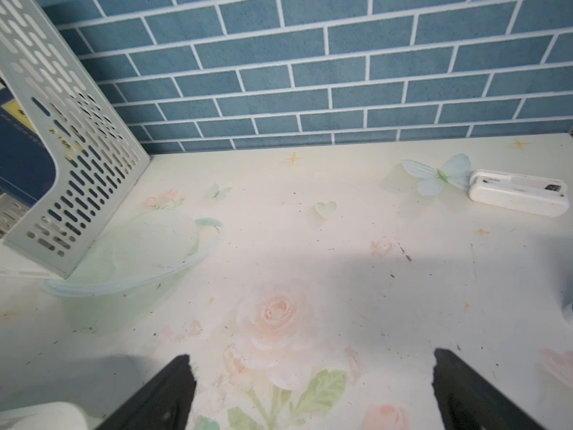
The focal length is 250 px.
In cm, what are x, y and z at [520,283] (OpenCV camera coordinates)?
(26.4, 7.1, 25.3)

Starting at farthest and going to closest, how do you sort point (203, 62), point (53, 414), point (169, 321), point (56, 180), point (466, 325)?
point (203, 62) > point (56, 180) > point (169, 321) > point (466, 325) > point (53, 414)

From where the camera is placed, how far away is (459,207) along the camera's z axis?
32.9 centimetres

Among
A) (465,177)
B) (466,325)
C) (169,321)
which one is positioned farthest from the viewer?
(465,177)

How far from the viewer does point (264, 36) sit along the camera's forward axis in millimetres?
394

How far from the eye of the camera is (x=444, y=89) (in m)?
0.396

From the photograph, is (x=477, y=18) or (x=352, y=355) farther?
(x=477, y=18)

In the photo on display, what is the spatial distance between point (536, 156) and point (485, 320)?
291 mm

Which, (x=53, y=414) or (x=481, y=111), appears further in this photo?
(x=481, y=111)

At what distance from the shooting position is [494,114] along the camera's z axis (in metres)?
0.407

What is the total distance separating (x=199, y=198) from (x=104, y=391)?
0.883 ft

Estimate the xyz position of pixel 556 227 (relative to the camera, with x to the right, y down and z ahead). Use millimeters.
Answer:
(343, 14, 282)

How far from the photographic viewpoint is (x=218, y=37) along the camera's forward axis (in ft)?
1.336

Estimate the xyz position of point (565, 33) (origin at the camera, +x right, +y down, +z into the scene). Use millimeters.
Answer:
(387, -234, 314)

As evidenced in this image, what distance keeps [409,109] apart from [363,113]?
8.1cm

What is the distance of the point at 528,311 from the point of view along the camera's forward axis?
235 mm

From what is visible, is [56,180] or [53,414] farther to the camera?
[56,180]

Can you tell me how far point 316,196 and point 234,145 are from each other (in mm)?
255

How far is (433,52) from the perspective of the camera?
36.3cm

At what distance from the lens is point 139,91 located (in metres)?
0.503

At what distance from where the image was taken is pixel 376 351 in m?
0.244

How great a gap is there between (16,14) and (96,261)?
0.311 metres

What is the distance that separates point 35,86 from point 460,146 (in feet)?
2.100
